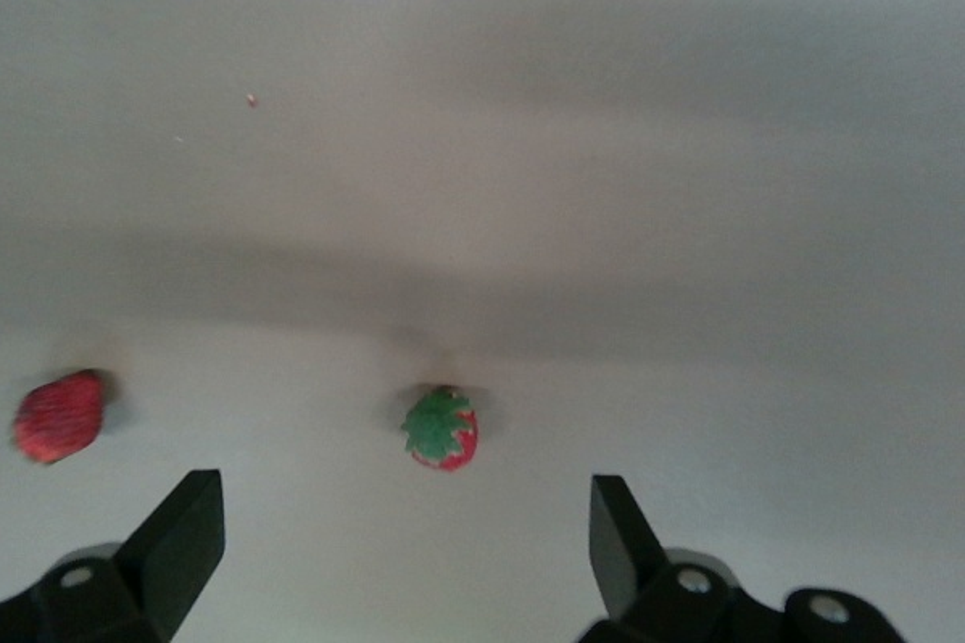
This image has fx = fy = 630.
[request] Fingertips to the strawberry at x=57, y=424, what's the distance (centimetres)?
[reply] 17.4cm
